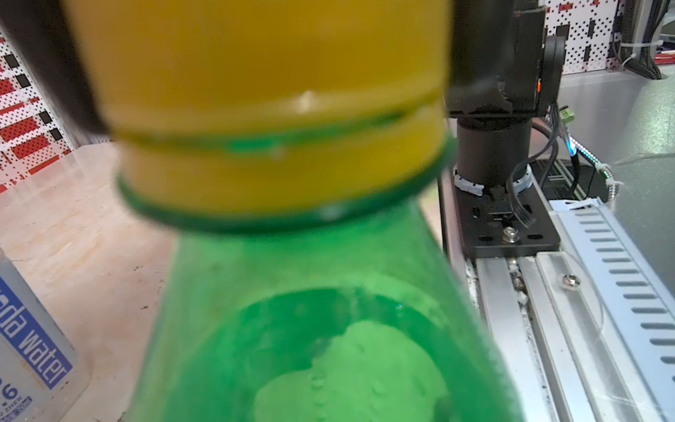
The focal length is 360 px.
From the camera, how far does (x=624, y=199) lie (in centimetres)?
30.9

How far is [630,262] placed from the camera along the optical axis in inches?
9.93

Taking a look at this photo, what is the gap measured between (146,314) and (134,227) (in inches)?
6.44

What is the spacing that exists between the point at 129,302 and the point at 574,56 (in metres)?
0.693

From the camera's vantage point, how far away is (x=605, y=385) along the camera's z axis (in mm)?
190

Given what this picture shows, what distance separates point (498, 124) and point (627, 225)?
0.423 feet

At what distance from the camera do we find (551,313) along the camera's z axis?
0.233 m

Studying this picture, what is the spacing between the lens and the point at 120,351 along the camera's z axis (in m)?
0.269

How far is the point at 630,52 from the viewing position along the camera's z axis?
0.535m

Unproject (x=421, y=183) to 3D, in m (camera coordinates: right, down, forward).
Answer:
(0.018, -0.005, 0.076)

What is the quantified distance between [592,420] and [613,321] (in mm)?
68

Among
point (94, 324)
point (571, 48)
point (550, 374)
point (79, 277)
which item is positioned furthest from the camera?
point (571, 48)

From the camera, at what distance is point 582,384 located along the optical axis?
7.65 inches

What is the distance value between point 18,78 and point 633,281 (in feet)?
3.136

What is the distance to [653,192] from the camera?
30.8 cm

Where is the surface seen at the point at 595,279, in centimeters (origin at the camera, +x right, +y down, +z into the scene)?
(18.0, 4.5, 24.7)

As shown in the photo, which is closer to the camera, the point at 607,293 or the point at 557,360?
the point at 557,360

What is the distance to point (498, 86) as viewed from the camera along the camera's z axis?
26.0 centimetres

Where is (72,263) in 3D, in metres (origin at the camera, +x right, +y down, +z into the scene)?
(-0.281, 0.052, 0.383)

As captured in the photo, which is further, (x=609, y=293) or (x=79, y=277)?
(x=79, y=277)

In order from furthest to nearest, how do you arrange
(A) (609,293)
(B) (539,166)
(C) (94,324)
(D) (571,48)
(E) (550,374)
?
1. (D) (571,48)
2. (B) (539,166)
3. (C) (94,324)
4. (A) (609,293)
5. (E) (550,374)

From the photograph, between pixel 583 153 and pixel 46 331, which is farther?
pixel 583 153

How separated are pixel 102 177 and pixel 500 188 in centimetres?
58.2
